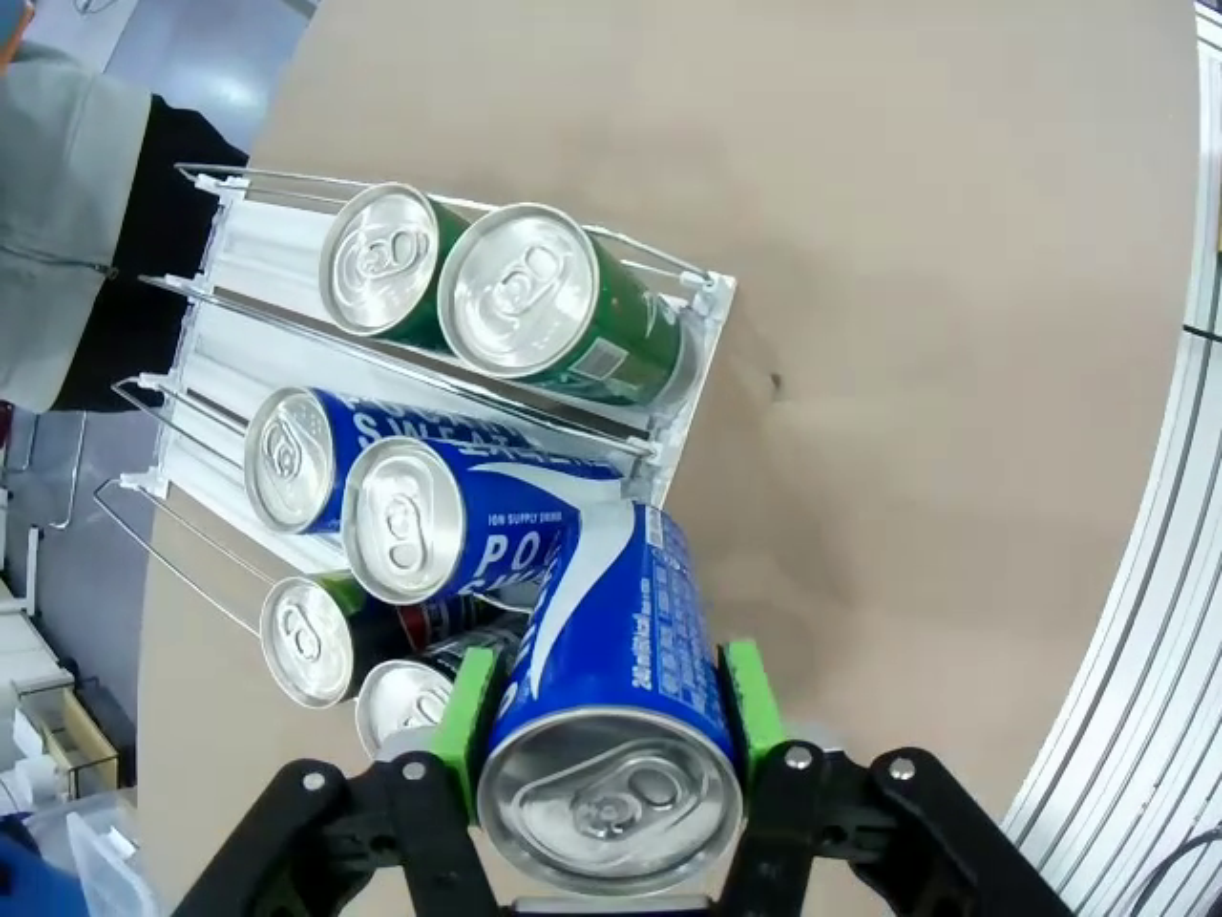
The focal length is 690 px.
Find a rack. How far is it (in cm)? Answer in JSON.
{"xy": [260, 335], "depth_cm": 40.4}
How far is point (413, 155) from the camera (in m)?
0.373
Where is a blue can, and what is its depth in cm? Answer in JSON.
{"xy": [443, 516], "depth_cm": 18.7}
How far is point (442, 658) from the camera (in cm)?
23.1
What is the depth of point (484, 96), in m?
0.359
